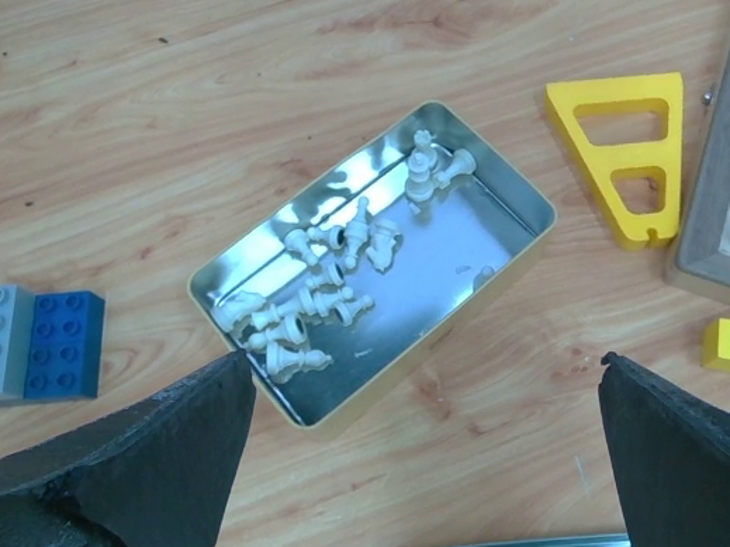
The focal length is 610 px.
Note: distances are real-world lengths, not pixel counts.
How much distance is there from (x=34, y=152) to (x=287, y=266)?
209 mm

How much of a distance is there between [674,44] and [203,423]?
17.88 inches

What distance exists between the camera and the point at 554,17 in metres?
0.453

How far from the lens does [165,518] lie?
0.337ft

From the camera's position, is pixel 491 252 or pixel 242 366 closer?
pixel 242 366

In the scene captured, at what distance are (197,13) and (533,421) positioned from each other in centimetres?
39.1

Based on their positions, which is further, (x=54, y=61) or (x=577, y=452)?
(x=54, y=61)

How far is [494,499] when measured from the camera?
332 mm

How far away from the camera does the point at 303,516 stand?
34.2 centimetres

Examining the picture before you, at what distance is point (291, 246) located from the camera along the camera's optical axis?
1.285ft

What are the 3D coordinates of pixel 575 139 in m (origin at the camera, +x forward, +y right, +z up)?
(0.396, 0.141, 0.089)

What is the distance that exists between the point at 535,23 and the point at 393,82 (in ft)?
0.390

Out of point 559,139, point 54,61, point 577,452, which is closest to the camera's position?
point 577,452

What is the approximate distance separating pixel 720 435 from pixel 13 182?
47.3 cm

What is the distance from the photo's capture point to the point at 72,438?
0.312 feet

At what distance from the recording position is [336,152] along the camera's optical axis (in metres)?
0.430

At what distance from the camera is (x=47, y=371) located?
0.370 metres

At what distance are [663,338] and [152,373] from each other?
0.313m

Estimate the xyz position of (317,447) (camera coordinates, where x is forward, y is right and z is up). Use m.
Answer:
(0.355, -0.027, -0.102)

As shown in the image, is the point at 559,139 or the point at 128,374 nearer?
the point at 128,374

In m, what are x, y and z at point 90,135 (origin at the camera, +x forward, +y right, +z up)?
(0.455, -0.192, 0.097)

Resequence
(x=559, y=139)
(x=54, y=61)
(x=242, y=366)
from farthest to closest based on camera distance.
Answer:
(x=54, y=61)
(x=559, y=139)
(x=242, y=366)

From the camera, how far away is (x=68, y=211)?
434 mm
